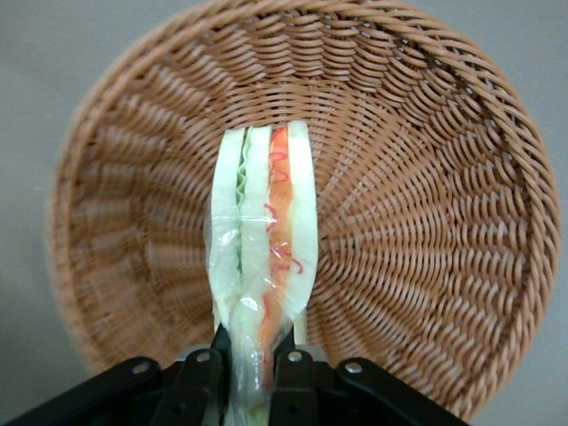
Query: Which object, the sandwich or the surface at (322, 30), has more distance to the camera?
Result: The surface at (322, 30).
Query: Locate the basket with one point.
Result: (427, 224)
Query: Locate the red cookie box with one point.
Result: Not visible.
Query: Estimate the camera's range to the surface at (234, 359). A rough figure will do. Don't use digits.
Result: Thirteen centimetres.
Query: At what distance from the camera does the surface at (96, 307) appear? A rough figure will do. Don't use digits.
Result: Twenty-two centimetres.
